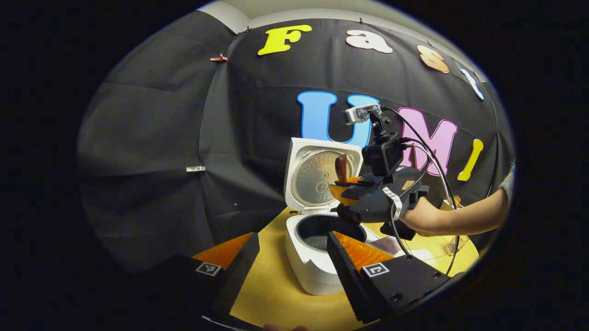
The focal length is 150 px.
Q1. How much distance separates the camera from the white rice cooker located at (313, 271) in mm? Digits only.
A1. 200

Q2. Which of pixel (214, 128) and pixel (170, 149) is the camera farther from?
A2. pixel (214, 128)

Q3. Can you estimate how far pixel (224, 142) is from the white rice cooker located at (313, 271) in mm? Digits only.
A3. 712

